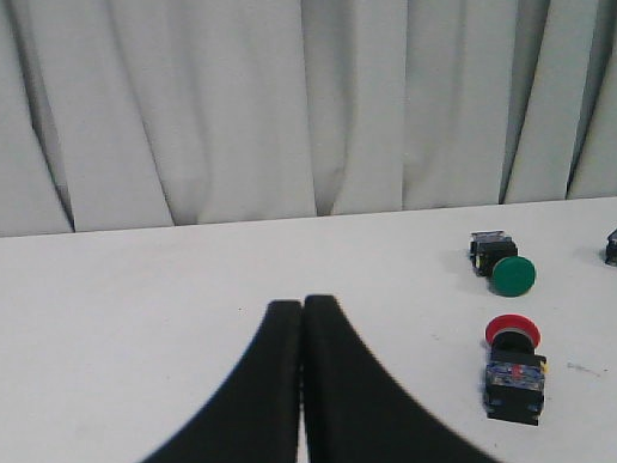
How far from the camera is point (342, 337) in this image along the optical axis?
0.106 m

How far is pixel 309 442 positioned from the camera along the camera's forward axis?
10.2 centimetres

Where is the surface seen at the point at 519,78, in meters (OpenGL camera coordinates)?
(0.231, 0.167, -0.637)

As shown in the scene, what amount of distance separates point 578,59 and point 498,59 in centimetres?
8.4

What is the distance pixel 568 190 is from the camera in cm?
71.4

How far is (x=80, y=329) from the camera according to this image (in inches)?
20.54

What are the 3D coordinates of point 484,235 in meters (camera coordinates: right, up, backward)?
(0.173, -0.003, -0.574)

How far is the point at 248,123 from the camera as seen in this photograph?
627 mm

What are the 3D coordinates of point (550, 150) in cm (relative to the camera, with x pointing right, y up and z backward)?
(27.9, 9.4, -67.2)

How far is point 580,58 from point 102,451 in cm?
57.6

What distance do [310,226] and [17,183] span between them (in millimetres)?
325

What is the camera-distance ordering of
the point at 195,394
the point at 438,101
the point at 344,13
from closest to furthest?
the point at 195,394, the point at 344,13, the point at 438,101

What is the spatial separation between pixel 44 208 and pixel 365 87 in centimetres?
38.1

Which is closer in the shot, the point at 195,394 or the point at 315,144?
the point at 195,394

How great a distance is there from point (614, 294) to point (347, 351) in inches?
19.93

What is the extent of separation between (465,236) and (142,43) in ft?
1.290

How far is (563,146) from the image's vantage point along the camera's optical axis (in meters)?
0.670

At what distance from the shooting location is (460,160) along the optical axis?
672mm

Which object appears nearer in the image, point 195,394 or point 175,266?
point 195,394

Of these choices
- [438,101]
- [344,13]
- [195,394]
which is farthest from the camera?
[438,101]

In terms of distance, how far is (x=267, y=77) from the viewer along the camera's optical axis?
60.2cm

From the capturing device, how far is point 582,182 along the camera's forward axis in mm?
701
